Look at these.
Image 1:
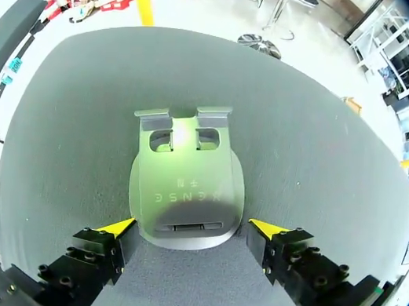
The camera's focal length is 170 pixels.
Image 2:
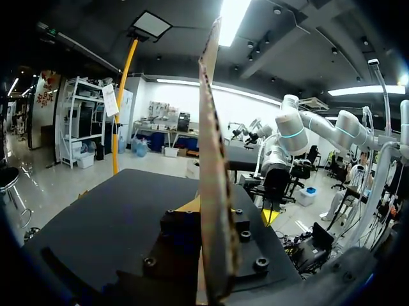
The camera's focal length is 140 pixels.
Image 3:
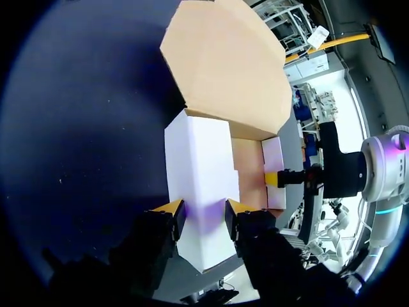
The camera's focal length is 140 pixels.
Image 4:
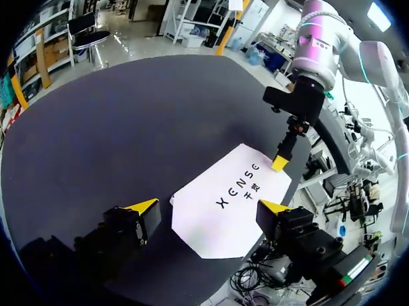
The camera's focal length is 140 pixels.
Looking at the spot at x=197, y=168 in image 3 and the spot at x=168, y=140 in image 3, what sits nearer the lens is the spot at x=197, y=168 in image 3.
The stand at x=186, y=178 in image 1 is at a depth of ten centimetres.
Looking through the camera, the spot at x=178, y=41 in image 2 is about two hundred seventy-four centimetres away.
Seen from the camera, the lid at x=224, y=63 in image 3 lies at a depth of eleven centimetres.
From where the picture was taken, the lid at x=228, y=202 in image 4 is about twenty-four centimetres away.
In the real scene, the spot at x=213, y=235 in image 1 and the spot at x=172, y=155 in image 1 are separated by six centimetres, point to point.
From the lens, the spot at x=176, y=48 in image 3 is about eight centimetres away.
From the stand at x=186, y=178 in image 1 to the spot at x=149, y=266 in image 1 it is eight centimetres.
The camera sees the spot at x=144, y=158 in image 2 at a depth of three hundred forty-four centimetres.
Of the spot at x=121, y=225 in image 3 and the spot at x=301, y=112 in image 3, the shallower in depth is the spot at x=121, y=225 in image 3.
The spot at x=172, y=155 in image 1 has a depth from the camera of ten centimetres.
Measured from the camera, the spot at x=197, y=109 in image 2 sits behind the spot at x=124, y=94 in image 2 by one hundred thirty-seven centimetres.
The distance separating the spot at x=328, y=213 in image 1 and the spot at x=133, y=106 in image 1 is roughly twenty-one centimetres.
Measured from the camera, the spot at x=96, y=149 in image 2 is two hundred forty-six centimetres away.
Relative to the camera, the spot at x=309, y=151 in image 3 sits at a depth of three hundred twelve centimetres.
